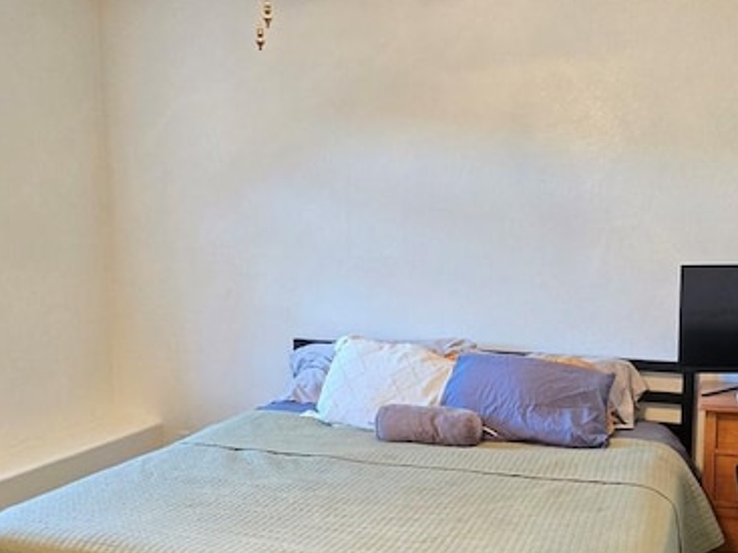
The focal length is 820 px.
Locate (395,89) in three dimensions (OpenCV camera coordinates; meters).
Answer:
(0.12, -0.82, 3.65)

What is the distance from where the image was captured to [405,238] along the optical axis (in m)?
3.68

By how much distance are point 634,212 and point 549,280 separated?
0.44 metres

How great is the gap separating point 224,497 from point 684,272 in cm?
184

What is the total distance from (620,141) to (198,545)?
7.46ft

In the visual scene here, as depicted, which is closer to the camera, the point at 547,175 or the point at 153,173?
the point at 547,175

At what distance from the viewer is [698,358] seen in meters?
3.01

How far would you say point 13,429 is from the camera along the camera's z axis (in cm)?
376

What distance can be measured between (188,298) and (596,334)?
6.61 feet

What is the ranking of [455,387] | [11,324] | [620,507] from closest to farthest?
[620,507] < [455,387] < [11,324]

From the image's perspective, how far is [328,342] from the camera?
3.78m

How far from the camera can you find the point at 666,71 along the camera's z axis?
322 centimetres

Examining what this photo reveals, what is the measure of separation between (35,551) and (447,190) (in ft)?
7.21

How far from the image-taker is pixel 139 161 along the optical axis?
165 inches

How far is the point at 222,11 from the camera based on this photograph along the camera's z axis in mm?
3960

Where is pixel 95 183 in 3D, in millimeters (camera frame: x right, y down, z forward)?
(-1364, -457, 4207)

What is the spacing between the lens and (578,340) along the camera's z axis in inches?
134

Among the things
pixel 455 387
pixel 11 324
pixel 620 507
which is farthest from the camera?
pixel 11 324

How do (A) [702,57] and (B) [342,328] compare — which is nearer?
(A) [702,57]

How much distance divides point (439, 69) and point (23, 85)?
1.87 meters

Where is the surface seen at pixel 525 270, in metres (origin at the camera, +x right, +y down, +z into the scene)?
(0.67, -0.02, 3.47)

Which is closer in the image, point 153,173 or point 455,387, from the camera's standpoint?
point 455,387

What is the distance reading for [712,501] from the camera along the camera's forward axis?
2795 mm
